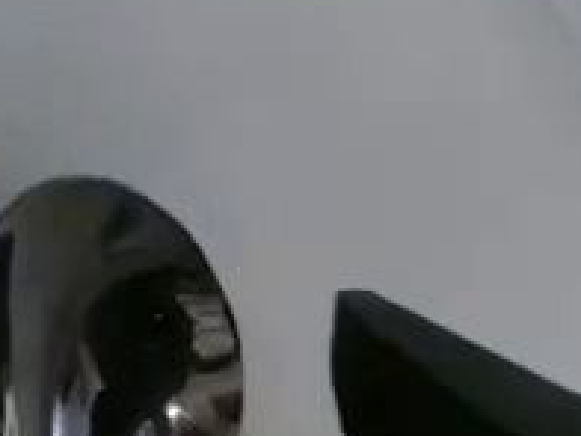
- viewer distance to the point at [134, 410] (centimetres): 11
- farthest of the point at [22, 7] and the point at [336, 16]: point at [336, 16]
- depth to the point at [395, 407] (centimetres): 9
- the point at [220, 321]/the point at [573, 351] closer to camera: point at [220, 321]
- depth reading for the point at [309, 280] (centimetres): 14
